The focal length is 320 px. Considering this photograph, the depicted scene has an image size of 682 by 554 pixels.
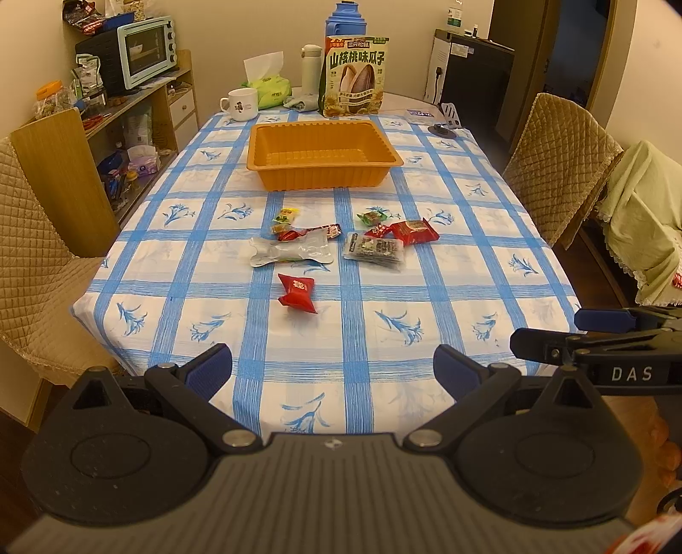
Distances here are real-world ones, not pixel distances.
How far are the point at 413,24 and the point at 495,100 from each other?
0.54 m

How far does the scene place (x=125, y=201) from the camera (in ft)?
3.33

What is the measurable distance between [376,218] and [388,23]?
1276 millimetres

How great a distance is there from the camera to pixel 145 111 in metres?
1.15

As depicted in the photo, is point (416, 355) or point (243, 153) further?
point (243, 153)

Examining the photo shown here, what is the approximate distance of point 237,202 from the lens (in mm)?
539

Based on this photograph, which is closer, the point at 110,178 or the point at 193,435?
the point at 193,435

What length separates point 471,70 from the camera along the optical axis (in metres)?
1.04

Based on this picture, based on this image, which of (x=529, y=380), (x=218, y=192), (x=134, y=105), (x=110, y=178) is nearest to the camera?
(x=529, y=380)

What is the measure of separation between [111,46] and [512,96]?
126.25 inches

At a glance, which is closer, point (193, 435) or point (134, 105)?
point (193, 435)

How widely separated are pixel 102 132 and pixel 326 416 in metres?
1.65

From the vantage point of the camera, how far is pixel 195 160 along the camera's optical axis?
2.125ft

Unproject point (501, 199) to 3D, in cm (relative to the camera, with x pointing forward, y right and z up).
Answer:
(61.0, 36.6, 15.3)

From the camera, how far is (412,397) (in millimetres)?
321

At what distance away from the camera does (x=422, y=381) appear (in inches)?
13.14

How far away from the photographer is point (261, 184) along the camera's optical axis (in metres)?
0.58

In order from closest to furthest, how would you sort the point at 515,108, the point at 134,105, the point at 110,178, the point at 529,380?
the point at 529,380, the point at 110,178, the point at 134,105, the point at 515,108

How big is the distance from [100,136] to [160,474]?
1.71 meters

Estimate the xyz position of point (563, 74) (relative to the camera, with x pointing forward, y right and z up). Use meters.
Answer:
(2.701, 2.996, 2.527)

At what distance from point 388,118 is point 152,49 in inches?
46.06

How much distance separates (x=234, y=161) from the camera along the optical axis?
643 millimetres

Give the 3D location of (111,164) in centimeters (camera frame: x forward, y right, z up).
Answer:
(106.7, -94.8, 45.1)
